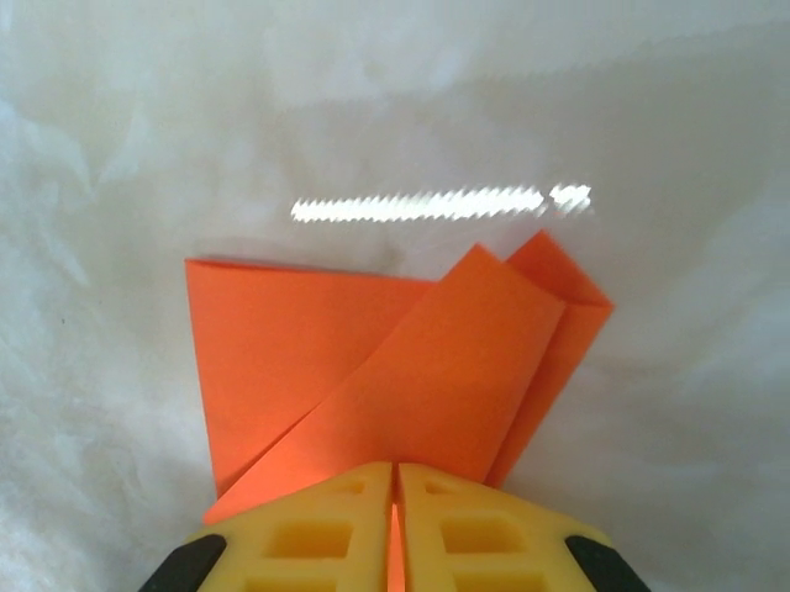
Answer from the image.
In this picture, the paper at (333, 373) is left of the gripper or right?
Left.
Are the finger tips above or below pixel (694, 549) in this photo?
Above.
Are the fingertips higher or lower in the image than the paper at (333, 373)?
Lower.
